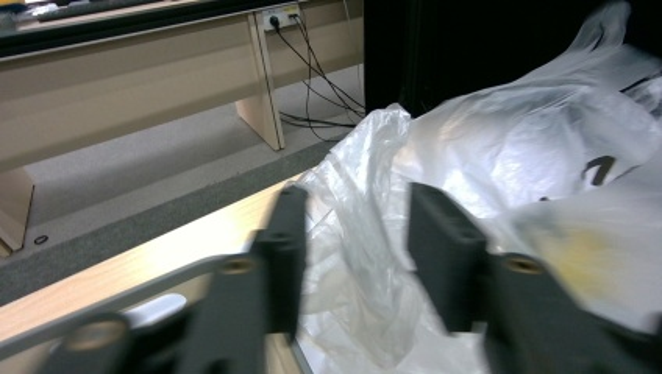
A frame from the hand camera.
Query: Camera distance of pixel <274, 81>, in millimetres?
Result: 1589 mm.
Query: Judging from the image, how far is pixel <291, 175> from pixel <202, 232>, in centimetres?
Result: 123.7 cm.
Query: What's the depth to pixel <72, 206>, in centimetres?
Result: 155.7 cm.
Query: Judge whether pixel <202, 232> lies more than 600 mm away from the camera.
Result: No.
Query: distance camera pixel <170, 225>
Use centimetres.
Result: 141.7 cm.
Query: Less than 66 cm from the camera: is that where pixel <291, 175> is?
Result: No.
